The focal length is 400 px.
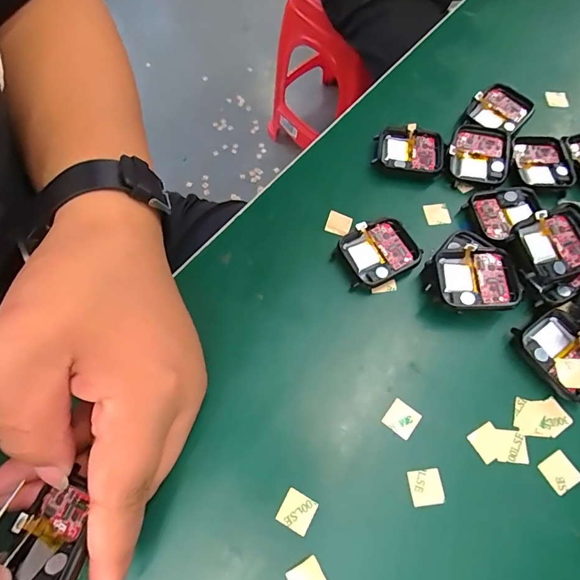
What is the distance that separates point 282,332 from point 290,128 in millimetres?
967

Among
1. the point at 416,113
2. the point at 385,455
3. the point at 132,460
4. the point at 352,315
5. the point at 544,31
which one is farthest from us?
the point at 544,31

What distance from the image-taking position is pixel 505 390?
21.3 centimetres

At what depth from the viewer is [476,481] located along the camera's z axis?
0.195 metres

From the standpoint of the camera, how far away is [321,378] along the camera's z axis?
0.708 feet

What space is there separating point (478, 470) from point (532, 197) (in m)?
0.169

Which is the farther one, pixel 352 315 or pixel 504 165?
pixel 504 165

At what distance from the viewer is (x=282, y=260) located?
0.801 feet

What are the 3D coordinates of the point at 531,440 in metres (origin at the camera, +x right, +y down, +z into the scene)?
(0.124, 0.077, 0.203)

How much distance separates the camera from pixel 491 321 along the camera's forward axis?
228 millimetres

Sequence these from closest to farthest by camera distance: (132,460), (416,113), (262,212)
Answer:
1. (132,460)
2. (262,212)
3. (416,113)

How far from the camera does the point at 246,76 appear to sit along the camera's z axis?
145.9 centimetres

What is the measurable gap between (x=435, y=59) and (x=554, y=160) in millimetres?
128

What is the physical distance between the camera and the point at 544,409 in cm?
20.8

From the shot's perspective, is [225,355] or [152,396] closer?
[152,396]

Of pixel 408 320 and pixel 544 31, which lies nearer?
pixel 408 320

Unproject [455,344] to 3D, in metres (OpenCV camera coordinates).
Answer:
(0.093, 0.030, 0.223)

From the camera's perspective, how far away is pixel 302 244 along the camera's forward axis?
0.249m

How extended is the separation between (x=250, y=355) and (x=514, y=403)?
14.2 cm

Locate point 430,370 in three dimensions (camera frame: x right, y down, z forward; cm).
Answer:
(7.7, 4.4, 21.7)

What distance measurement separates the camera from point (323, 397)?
0.213 meters

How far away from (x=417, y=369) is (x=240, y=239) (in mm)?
131

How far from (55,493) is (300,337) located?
13.3cm
